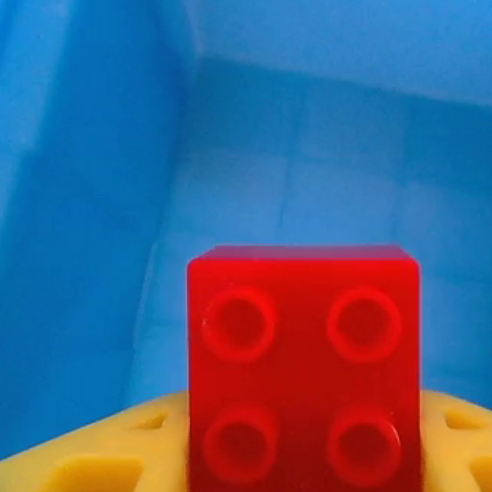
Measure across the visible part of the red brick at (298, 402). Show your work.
Actual size ≈ 2.9 cm
Opposite edges: (188, 403), (418, 401)
Size in pixels = √((418 − 188)² + (403 − 401)²) = 230 px
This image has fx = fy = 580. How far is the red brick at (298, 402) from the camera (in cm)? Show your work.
Depth = focal length × actual size ÷ size in pixels = 580 × 2.9 ÷ 230 = 7.3 cm
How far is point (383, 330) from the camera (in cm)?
7.3
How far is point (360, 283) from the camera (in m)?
0.074
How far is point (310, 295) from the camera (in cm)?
7.3
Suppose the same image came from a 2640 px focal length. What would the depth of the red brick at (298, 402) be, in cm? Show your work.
Depth = focal length × actual size ÷ size in pixels = 2640 × 2.9 ÷ 230 = 33.3 cm
